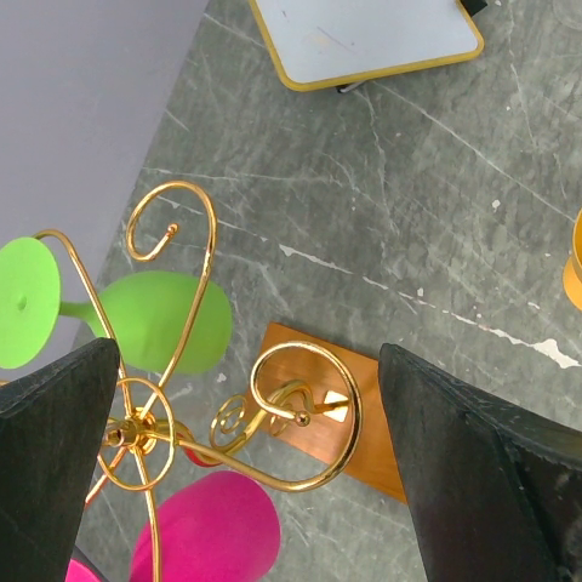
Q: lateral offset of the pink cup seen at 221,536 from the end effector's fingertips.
Left: 20mm
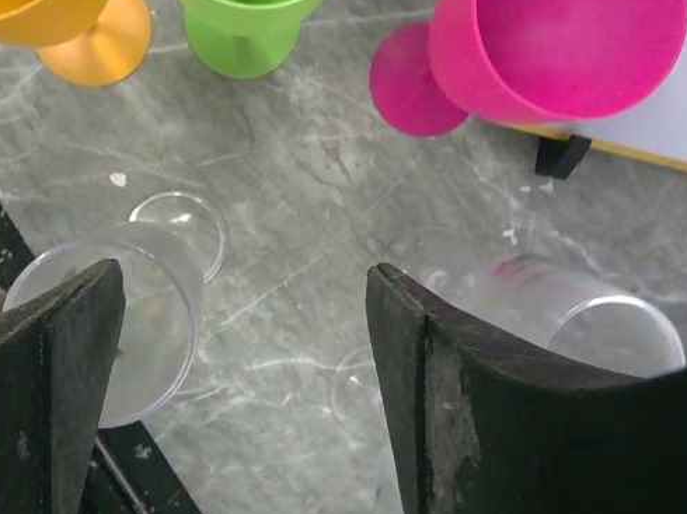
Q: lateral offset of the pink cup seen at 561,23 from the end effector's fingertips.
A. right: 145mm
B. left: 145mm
A
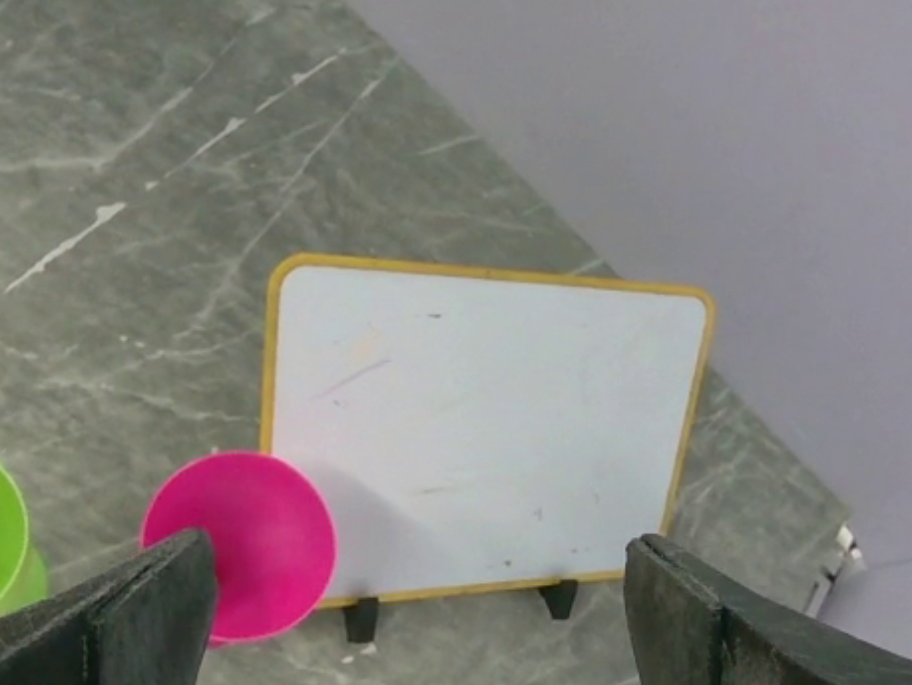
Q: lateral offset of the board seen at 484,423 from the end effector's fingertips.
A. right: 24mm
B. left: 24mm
A
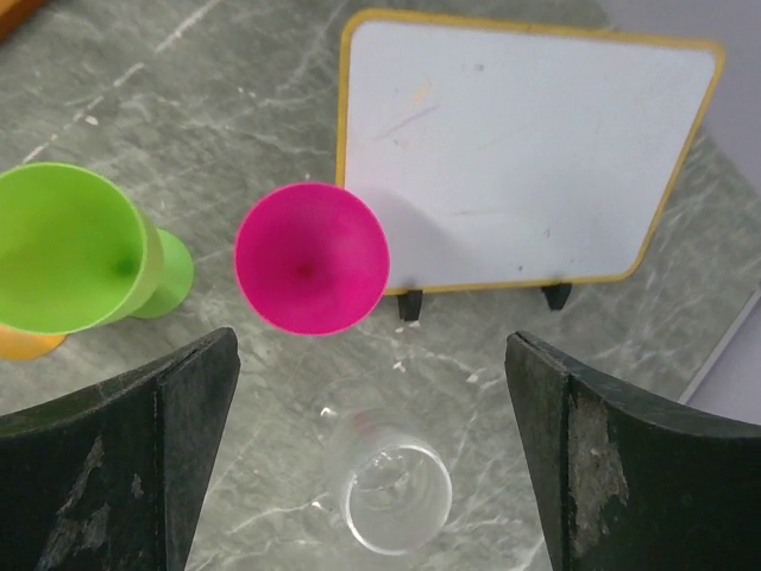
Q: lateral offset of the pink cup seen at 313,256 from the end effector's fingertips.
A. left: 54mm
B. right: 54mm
A
